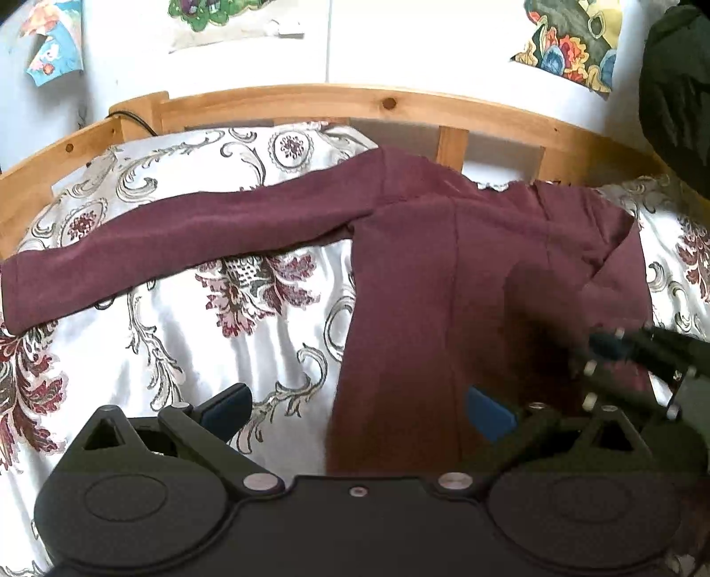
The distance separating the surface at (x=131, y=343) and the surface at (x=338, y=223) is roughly 25.5 cm.
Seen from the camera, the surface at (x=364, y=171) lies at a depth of 43.9 cm.
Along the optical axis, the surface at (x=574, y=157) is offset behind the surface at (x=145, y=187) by 17.8 cm.
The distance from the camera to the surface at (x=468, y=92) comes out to 47.4 cm.
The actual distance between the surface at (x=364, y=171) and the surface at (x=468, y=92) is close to 26.3 cm.
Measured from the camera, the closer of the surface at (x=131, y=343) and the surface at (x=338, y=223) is the surface at (x=131, y=343).
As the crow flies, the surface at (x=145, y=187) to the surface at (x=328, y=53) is 37.4 cm.
